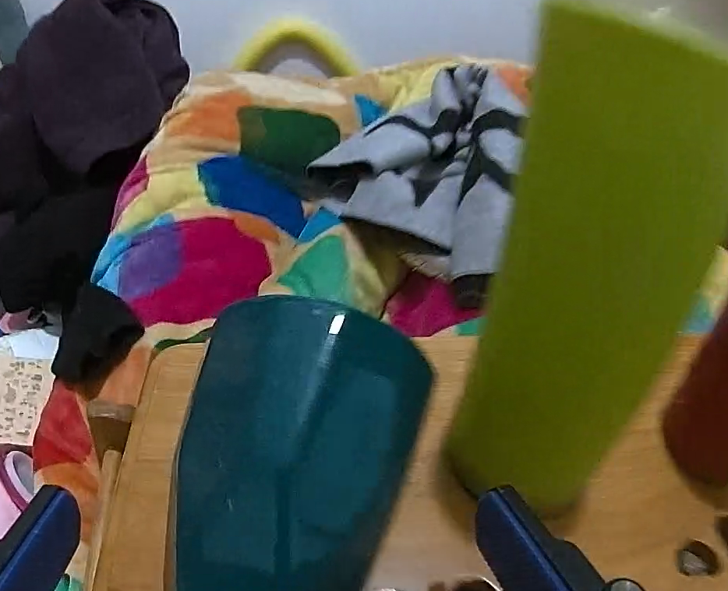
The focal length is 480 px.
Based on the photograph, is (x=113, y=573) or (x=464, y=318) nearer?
(x=113, y=573)

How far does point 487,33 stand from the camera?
4.808 ft

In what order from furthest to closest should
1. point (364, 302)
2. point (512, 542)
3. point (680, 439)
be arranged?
1. point (364, 302)
2. point (680, 439)
3. point (512, 542)

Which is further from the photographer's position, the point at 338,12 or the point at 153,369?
the point at 338,12

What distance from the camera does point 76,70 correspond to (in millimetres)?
577

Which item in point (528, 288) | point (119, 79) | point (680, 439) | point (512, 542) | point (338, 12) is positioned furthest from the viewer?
point (338, 12)

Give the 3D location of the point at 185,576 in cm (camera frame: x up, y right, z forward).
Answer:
(-6.8, -4.2, 9.6)

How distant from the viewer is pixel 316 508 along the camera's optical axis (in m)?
0.099

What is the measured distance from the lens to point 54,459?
0.965ft

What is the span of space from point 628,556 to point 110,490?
212 millimetres

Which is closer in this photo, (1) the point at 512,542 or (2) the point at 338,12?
(1) the point at 512,542

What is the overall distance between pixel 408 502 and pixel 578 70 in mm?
148

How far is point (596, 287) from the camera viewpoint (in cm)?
10.7

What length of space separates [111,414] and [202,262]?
0.235 m

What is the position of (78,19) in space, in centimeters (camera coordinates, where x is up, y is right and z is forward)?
(46.4, -42.1, 57.1)

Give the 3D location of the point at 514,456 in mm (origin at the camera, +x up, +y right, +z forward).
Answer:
(-51, 51, 145)

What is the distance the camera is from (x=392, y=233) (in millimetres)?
418

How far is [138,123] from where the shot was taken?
62.6 centimetres

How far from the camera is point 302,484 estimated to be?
3.91 inches

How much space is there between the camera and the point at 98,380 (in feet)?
1.050

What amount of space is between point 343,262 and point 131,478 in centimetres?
29.2

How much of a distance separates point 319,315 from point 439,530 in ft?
0.312

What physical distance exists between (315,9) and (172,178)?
3.835ft
